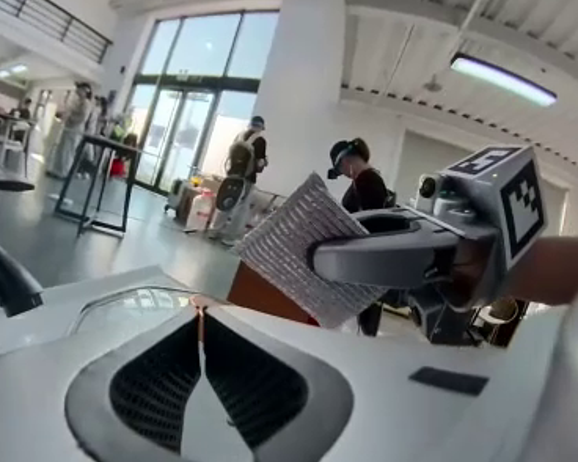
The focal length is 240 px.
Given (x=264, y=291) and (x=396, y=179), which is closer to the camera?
(x=264, y=291)

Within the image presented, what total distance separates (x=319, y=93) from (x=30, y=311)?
13.516ft

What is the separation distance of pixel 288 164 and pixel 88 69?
541.3 centimetres

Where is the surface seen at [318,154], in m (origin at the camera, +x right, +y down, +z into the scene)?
(0.477, -1.130, 3.595)

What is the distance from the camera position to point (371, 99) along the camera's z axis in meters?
3.410

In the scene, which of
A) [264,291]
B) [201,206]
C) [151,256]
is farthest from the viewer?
[201,206]

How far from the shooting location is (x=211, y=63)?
389.1 cm

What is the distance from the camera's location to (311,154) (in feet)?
11.808

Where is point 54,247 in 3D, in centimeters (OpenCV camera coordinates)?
(-136.5, 17.4, 97.1)

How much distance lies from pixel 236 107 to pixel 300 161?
1.684 metres

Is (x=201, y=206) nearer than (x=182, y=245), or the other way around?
(x=182, y=245)

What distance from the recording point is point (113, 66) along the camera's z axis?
3.787 metres

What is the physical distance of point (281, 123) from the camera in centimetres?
360.7

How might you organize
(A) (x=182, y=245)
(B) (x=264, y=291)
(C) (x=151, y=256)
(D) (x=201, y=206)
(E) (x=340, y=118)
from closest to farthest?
(B) (x=264, y=291) < (C) (x=151, y=256) < (A) (x=182, y=245) < (D) (x=201, y=206) < (E) (x=340, y=118)

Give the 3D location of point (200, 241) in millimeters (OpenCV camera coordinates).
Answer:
(-968, 136, 2529)

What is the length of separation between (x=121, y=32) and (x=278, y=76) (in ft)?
15.410

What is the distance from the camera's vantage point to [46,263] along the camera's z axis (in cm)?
82.4

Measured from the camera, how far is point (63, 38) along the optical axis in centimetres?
252.0

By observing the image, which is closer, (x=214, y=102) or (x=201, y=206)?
(x=201, y=206)

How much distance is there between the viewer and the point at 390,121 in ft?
11.482

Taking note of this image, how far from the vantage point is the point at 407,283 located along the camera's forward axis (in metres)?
0.149

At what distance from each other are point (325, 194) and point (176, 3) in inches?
258.43

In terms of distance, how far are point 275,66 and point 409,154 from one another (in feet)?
8.495
